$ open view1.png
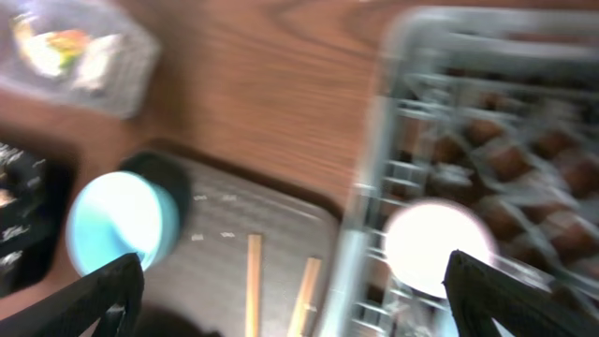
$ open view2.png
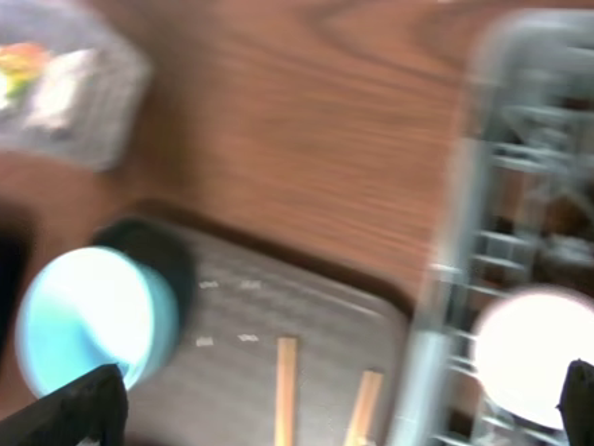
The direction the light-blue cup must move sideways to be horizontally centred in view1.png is right.
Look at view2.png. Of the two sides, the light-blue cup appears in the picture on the left.
